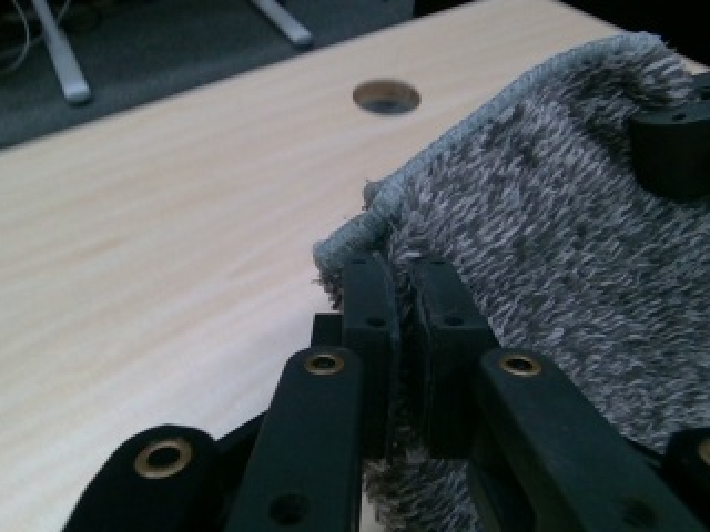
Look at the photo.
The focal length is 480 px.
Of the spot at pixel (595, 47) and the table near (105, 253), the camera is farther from the table near (105, 253).
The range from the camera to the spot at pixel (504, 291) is 10.9 cm.
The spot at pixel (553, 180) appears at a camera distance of 11.4 cm.
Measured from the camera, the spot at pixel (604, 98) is 12.8 cm away.
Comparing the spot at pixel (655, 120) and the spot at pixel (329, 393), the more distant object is the spot at pixel (655, 120).
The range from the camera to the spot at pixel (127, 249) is 25.2 cm.
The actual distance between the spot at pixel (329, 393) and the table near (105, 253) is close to 22.7 cm.
